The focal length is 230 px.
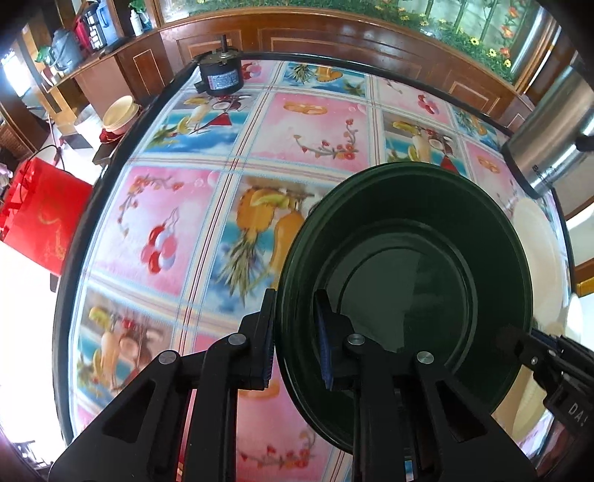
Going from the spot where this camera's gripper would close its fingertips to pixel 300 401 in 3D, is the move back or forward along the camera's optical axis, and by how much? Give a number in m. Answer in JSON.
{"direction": "back", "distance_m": 0.051}

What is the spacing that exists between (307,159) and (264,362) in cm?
19.5

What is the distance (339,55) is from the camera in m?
0.735

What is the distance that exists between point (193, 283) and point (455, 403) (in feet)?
0.610

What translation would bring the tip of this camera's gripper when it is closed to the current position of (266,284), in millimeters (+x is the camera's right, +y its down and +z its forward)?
(-21, -2, 45)

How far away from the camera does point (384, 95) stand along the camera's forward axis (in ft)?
0.884

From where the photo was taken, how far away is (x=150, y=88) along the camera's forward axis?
835mm

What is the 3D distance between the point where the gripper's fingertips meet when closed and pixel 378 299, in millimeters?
58

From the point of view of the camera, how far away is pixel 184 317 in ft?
0.535

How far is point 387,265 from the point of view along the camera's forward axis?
14.9 centimetres

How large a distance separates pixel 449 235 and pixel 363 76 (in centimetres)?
29.0

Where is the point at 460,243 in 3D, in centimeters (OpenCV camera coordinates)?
(13.1, 0.0, 14.7)

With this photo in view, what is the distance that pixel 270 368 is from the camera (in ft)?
0.245

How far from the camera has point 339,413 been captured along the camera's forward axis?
3.37 inches

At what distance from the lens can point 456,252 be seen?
150 mm

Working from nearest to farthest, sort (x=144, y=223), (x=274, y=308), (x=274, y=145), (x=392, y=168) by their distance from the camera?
(x=274, y=308) → (x=392, y=168) → (x=144, y=223) → (x=274, y=145)

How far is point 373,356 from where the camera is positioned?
6.7 centimetres

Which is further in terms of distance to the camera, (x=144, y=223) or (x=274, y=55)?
(x=274, y=55)

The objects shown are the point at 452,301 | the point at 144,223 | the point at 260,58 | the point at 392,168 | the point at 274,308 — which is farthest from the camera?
the point at 260,58

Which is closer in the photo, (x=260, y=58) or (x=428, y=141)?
(x=428, y=141)

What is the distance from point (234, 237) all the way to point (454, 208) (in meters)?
0.175

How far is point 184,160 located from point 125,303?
0.159 meters

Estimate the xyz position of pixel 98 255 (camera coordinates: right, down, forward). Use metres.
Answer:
(-0.207, 0.013, 0.177)

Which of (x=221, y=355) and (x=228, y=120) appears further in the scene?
(x=228, y=120)

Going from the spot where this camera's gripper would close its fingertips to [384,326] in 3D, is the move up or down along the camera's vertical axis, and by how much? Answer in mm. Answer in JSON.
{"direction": "down", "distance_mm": 21}

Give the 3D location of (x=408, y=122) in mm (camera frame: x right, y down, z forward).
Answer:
(154, -164, 251)

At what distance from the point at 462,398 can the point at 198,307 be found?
0.178 metres
